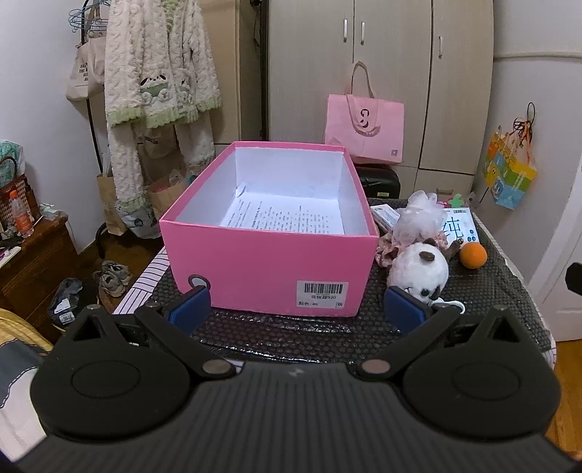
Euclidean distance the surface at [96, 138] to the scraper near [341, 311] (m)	not in frame
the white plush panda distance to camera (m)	0.265
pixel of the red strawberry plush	not in view
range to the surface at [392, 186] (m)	1.006
